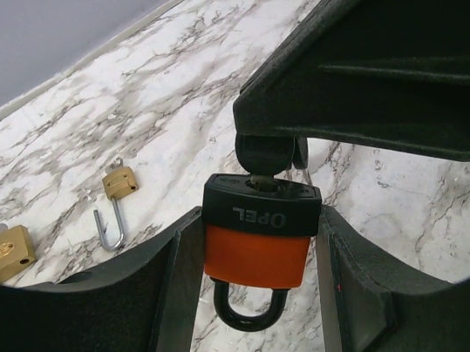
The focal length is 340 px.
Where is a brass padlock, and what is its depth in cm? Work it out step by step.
Pixel: (16, 254)
Edge pixels: (16, 226), (16, 274)
Size in the image = 274 - 226 = 48 px
Real size ~ 4.4 cm
Distance from the camera = focal length * real size / size in the image = 340 * 4.4 / 48 = 31.2 cm
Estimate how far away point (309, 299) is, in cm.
24.8
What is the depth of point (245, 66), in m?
0.422
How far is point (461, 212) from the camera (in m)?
0.263
